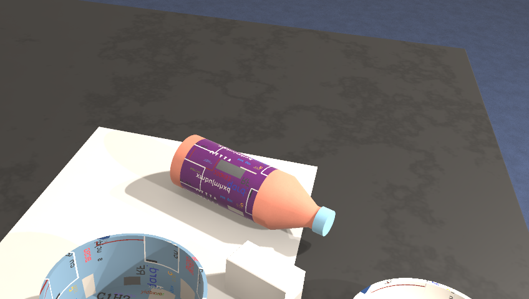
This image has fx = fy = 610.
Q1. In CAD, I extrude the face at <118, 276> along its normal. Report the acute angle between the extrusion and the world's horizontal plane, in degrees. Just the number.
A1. 4

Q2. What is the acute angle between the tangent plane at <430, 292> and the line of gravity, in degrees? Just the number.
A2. 14

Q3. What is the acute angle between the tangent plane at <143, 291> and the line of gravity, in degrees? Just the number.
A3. 90

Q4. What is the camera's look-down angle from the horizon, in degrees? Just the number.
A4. 34

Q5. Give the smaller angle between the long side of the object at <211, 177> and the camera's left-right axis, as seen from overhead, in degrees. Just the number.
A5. 32

